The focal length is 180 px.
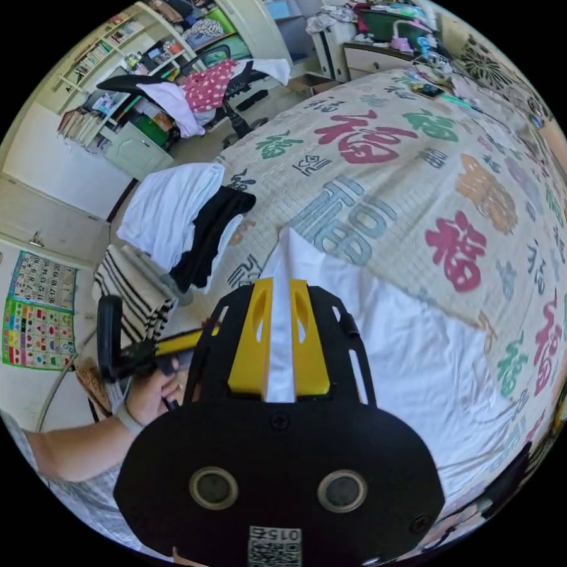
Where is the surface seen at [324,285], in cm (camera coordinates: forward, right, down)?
(24.1, 5.7, 0.3)

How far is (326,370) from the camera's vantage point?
64 millimetres

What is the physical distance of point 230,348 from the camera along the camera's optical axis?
0.237 feet

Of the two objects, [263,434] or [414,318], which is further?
[414,318]

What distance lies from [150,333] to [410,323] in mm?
412

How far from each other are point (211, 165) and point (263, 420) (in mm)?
272

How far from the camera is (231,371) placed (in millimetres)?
64

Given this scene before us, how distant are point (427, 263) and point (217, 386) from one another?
264 mm

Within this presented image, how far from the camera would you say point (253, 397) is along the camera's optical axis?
0.058 meters

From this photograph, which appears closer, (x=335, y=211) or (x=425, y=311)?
(x=425, y=311)

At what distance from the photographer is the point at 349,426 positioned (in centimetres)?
4.2

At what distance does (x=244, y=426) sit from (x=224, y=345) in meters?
0.037

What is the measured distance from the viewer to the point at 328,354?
0.230ft

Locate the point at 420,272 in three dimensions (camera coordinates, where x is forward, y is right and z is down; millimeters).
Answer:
(192, 180, -15)

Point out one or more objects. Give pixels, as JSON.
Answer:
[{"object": "quilt", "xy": [420, 166]}, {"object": "folded striped garment", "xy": [130, 286]}, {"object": "white t-shirt", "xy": [395, 356]}]

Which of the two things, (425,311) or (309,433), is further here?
(425,311)

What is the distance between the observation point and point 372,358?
0.634 feet

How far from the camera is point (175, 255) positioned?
260mm
